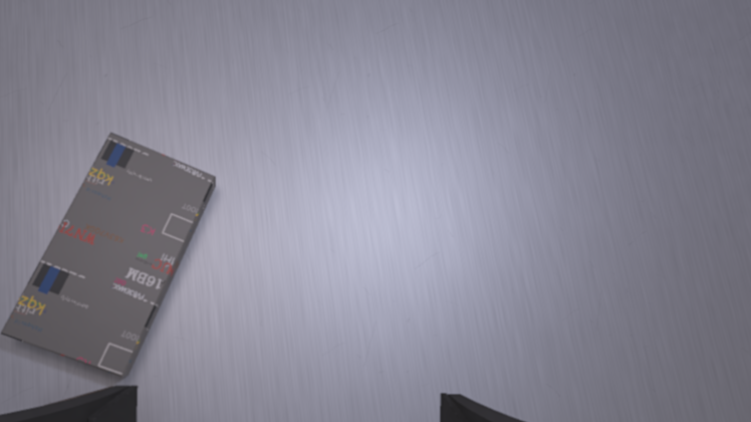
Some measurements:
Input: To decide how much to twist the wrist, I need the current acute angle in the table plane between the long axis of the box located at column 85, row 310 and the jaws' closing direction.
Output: about 71 deg
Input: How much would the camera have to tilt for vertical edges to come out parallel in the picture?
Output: about 66 deg
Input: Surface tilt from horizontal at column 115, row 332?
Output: about 0 deg
